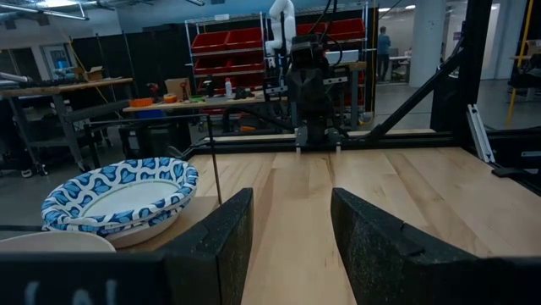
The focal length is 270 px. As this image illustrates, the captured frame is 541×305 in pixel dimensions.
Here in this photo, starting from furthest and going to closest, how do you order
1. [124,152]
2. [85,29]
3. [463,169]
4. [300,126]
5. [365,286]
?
1. [85,29]
2. [124,152]
3. [300,126]
4. [463,169]
5. [365,286]

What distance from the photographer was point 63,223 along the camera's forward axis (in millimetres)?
282

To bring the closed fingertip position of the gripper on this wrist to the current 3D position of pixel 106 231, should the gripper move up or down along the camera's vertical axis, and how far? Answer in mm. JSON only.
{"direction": "down", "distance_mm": 60}

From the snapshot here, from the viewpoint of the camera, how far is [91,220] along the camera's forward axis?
281 millimetres

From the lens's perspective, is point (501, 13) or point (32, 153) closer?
point (32, 153)

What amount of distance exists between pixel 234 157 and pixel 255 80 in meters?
2.72

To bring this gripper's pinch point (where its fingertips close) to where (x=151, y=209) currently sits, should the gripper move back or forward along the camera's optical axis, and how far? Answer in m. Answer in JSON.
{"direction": "forward", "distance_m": 0.192}

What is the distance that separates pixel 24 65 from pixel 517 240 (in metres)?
5.78

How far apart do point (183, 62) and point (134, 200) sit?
12.185 feet

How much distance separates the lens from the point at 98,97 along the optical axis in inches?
134.58

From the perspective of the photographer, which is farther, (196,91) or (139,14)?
(139,14)

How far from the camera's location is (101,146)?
361.7 centimetres

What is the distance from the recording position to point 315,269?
340 millimetres

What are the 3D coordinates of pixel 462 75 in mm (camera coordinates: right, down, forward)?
(462, -193, 657)

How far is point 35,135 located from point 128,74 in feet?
4.52

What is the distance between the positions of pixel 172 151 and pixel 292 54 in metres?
0.43

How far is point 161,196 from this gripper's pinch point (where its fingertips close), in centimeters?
35.6

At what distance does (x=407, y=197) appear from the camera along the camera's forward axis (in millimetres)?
487

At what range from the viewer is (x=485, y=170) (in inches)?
22.36

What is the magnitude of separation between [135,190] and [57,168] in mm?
3744

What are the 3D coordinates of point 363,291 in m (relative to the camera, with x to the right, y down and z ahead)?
(0.027, 0.040, 0.080)

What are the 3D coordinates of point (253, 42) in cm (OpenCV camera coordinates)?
(-22.8, -132.8, 322.2)

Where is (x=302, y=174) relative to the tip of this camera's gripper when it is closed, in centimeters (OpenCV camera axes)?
(5.7, 2.5, 51.2)

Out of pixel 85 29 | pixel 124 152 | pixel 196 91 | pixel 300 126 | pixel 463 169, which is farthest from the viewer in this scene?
pixel 85 29

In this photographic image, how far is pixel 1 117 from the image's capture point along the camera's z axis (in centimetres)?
302.0

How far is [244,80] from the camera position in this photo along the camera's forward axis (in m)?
3.35

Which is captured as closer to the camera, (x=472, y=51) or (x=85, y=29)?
(x=472, y=51)
